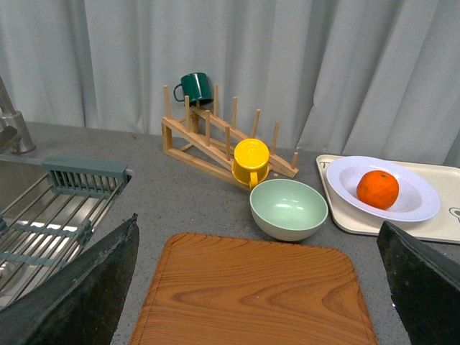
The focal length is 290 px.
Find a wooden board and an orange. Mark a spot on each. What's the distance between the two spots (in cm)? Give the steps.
Wooden board: at (252, 295), depth ≈ 40.6 cm
Orange: at (377, 190), depth ≈ 55.2 cm
Offset in the image plane ≈ 29.1 cm
Depth offset = 55.2 − 40.6 = 14.6 cm
Distance = √(offset in the image plane² + depth offset²) = √(29.1² + 14.6²) = 32.6 cm
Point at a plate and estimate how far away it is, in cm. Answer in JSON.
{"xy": [417, 204], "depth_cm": 59.6}
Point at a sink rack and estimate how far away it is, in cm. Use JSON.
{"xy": [57, 208], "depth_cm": 64.5}
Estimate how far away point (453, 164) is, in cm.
77.8
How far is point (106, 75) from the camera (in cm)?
74.1
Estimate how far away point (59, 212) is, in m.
0.628
